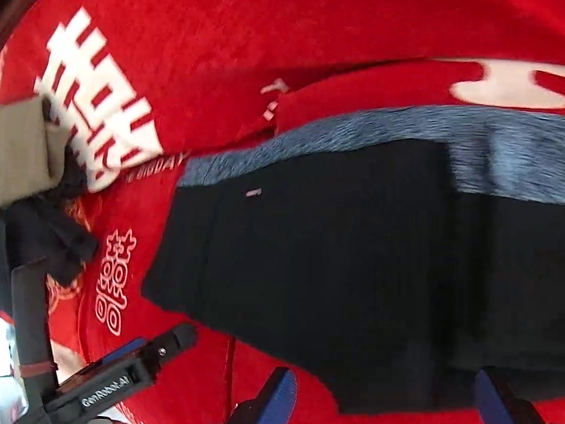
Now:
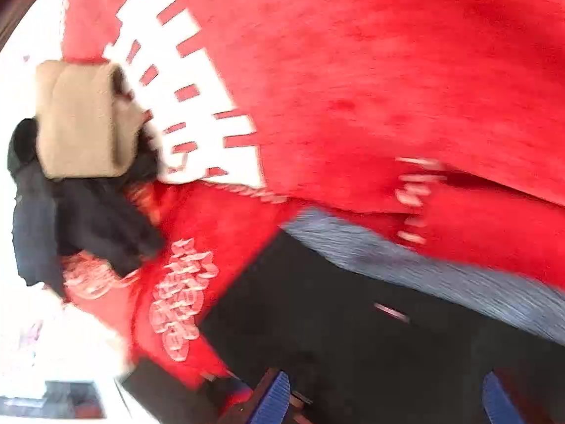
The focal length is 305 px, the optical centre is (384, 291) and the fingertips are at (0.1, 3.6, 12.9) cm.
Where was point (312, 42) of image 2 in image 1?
[180, 21]
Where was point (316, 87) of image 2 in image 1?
[185, 52]
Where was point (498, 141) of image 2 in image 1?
[302, 33]
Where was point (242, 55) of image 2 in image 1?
[136, 49]
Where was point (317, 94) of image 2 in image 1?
[186, 57]
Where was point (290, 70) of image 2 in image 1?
[168, 47]
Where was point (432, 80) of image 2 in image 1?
[251, 12]
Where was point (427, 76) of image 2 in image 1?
[248, 11]
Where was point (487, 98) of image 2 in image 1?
[285, 6]
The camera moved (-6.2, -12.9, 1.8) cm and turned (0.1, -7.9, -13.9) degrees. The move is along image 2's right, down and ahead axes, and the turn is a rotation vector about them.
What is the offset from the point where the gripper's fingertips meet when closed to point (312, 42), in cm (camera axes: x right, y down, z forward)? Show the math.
Match in image 1: (180, 21)
Lens distortion: too large to triangulate
Depth ≈ 15.3 cm
Right of the camera ≈ -4.9 cm
Down from the camera ≈ -17.2 cm
From the fingertips = (right, down, depth) − fingertips = (-4.9, -17.2, 15.3) − (0.1, 3.6, 12.9) = (-5.0, -20.8, 2.4) cm
Between the fingers? no
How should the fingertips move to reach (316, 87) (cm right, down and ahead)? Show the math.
Match in image 1: (185, 52)
Lens distortion: too large to triangulate
Depth ≈ 19.2 cm
Right of the camera ≈ -5.2 cm
Down from the camera ≈ -15.7 cm
From the fingertips = (right, down, depth) − fingertips = (-5.2, -15.7, 19.2) − (0.1, 3.6, 12.9) = (-5.3, -19.3, 6.3) cm
Between the fingers? no
